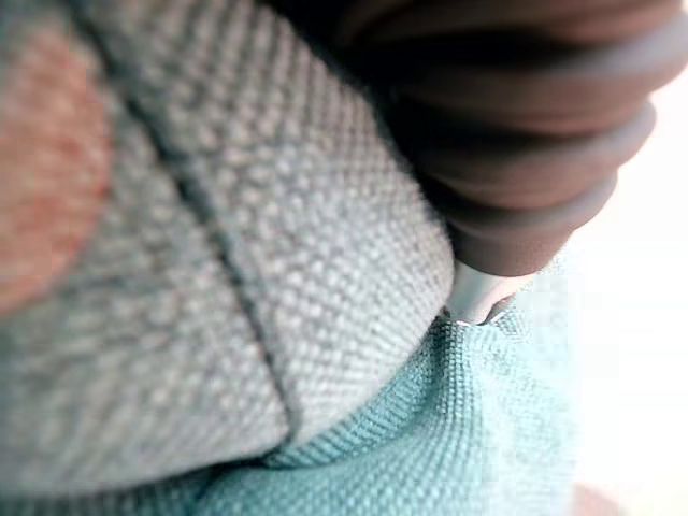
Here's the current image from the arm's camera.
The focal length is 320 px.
For the dark ribbed cover at (x=517, y=140) and the surface at (x=331, y=409), which is farther from the camera?
surface at (x=331, y=409)
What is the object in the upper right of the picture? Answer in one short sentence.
It is a dark brown ribbed part, like a bellows, with a pale metallic-looking tip.
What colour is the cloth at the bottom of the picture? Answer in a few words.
Teal or blue-green
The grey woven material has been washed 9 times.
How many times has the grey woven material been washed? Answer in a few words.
9 times
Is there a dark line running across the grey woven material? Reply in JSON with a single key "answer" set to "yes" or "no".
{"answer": "yes"}
I'm wondering how far the knitted fabric at (x=214, y=323) is from the dark ribbed cover at (x=517, y=140). In centimeters, please.
5.6
